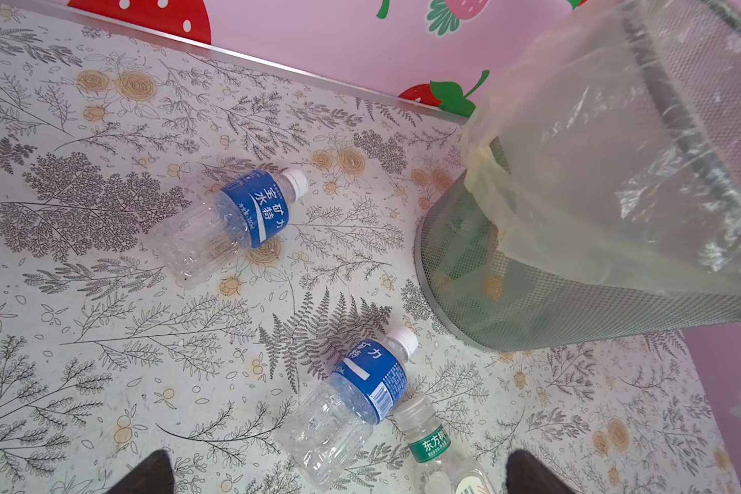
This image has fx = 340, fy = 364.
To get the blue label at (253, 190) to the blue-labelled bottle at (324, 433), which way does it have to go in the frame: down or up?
Down
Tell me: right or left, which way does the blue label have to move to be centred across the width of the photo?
Right
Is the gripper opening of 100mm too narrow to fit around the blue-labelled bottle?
Nope
